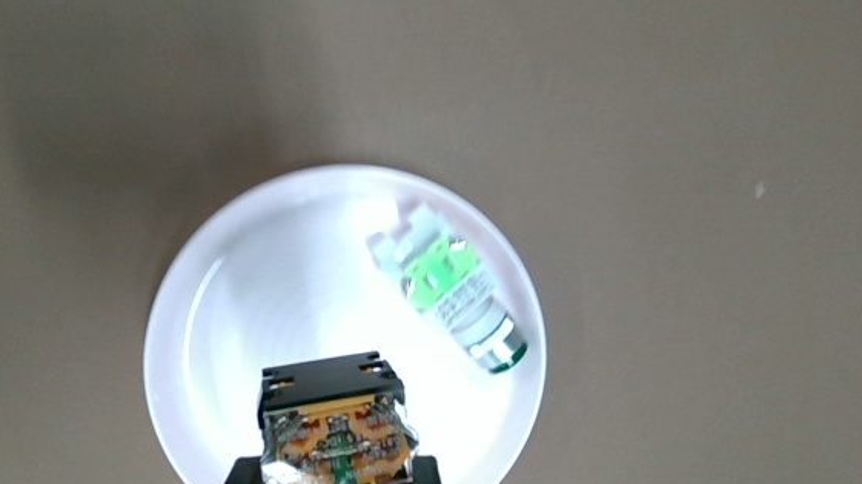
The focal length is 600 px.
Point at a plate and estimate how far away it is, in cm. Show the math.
Position in the image: (275, 283)
Opposite edges: (147, 332), (544, 342)
Span in the image = sqrt((544 - 147)^2 + (342 - 332)^2) = 397 px
True span ≈ 18.1 cm
Distance = focal length * true span / span in the image = 600 * 18.1 / 397 = 27.4 cm
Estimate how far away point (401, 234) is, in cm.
26.8
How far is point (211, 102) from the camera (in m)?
0.266
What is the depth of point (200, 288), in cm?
26.9
